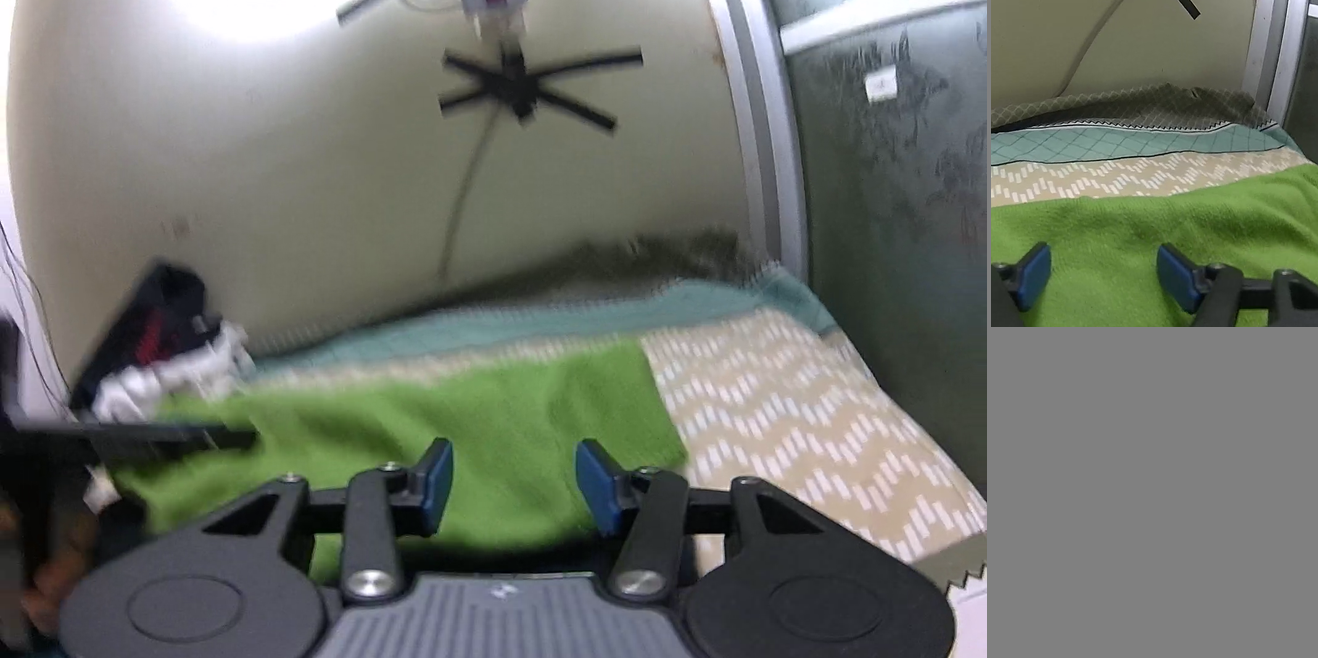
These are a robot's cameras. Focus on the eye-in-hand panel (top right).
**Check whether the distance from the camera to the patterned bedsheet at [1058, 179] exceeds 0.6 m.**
No

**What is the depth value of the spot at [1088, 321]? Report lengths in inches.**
4.8 in

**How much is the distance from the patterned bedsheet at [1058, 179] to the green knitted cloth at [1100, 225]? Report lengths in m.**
0.137 m

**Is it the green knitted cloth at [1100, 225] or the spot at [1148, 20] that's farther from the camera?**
The spot at [1148, 20]

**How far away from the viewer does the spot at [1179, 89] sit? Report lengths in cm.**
53.1 cm

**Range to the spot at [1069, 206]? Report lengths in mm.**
172 mm

